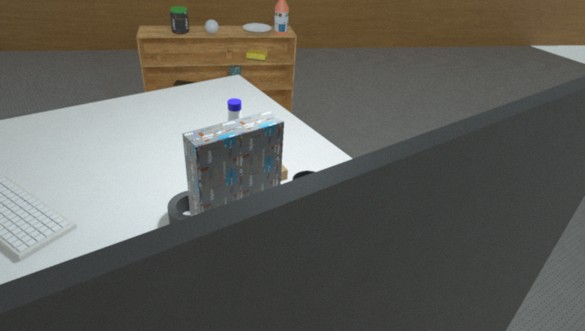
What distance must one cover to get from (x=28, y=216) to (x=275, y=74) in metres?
1.679

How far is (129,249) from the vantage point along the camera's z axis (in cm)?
24.4

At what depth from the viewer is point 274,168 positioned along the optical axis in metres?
0.891

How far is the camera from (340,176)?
317mm

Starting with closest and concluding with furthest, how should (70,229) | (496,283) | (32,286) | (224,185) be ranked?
(32,286) < (496,283) < (224,185) < (70,229)

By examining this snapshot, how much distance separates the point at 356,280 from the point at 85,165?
1.010m

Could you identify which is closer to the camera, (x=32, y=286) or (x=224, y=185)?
(x=32, y=286)

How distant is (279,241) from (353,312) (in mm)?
186

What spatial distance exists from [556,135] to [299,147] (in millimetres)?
860

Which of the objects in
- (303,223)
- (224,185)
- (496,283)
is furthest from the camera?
(224,185)

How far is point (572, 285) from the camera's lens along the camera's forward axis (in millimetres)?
1835

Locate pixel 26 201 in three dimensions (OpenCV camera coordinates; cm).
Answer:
(-64.6, 8.8, 101.8)

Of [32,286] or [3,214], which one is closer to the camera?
[32,286]

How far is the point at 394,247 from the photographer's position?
42.0 cm

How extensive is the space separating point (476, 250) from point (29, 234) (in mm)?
906

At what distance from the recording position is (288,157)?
1.274 m

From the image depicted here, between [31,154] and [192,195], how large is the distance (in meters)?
0.668

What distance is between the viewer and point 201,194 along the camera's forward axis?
0.805 m

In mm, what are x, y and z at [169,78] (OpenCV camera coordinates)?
(-681, -483, 2320)

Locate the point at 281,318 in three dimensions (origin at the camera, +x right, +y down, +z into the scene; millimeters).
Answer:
(-10, 132, 363)

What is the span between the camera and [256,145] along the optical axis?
2.712 feet

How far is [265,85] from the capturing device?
2.319 metres
